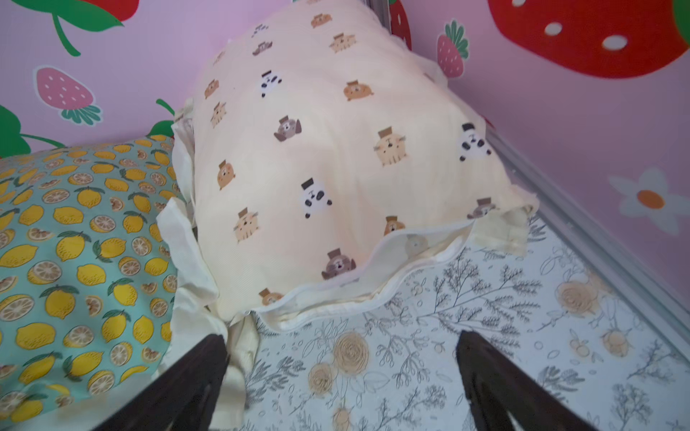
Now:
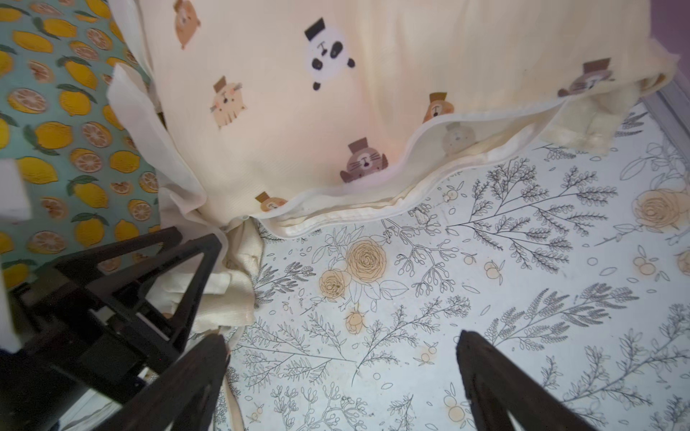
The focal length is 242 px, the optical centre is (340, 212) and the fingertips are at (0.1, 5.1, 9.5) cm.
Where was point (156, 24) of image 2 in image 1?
[203, 174]
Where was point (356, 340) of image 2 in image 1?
out of view
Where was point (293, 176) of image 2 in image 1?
[289, 276]
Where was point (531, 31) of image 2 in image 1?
[440, 182]
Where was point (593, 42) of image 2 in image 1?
[478, 187]
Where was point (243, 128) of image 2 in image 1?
[255, 241]
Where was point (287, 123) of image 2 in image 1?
[286, 239]
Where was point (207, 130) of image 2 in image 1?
[229, 243]
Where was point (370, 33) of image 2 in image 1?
[341, 184]
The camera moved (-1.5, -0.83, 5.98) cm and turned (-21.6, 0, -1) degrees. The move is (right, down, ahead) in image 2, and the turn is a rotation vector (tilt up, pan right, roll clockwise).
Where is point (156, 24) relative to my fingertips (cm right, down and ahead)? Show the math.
Match in image 1: (203, 174)
Lens distortion: small, but non-square pixels can throw off triangulation
Depth by eye ≈ 19.7 cm
Right of the camera ≈ -15.1 cm
Down from the camera ≈ -14.3 cm
Offset = (right, down, depth) − fingertips = (-15.1, -14.3, 19.7) − (0.1, 5.1, 9.5) = (-15.2, -19.4, 10.2) cm
Between the fingers? no
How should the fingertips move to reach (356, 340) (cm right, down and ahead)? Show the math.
Match in image 1: out of view, so can't triangulate
Depth by eye ≈ 23.1 cm
Right of the camera ≈ 1.5 cm
Down from the camera ≈ 11.4 cm
Offset = (right, down, depth) − fingertips = (1.5, 11.4, 23.1) − (0.1, 5.1, 9.5) = (1.4, 6.3, 13.6) cm
Between the fingers? no
